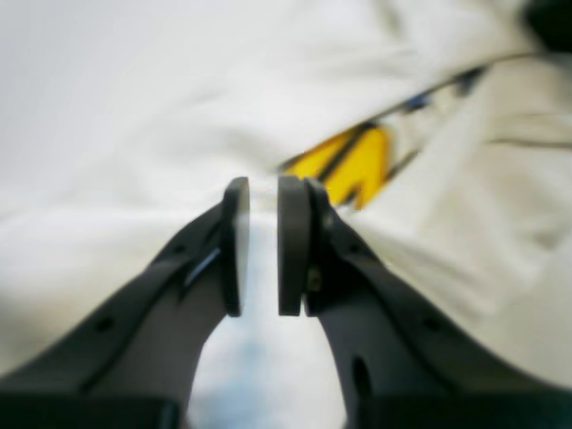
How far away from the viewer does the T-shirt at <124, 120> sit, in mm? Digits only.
164

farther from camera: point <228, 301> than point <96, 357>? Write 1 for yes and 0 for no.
1

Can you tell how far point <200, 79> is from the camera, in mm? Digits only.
171

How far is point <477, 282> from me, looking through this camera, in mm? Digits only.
173

